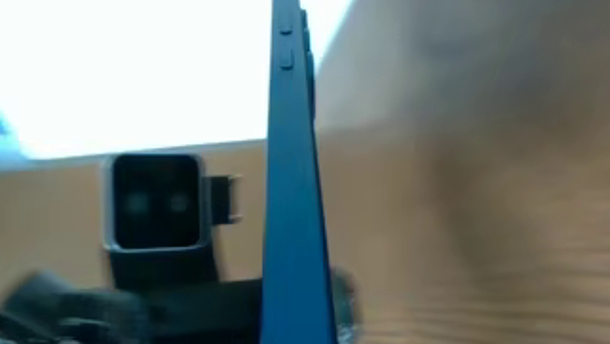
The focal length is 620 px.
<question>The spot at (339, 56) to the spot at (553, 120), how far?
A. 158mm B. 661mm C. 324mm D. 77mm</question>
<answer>C</answer>
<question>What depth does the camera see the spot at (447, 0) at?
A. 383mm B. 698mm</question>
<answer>A</answer>
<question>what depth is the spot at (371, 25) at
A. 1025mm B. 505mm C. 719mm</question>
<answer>B</answer>
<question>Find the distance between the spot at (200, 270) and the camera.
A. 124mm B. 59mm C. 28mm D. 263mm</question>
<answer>D</answer>
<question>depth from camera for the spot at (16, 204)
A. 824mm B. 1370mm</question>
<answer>A</answer>
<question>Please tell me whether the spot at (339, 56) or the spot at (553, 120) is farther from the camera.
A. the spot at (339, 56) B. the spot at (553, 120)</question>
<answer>A</answer>
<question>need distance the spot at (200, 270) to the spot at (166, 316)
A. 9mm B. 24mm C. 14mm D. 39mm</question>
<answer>D</answer>
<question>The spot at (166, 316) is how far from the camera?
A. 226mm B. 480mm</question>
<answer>A</answer>
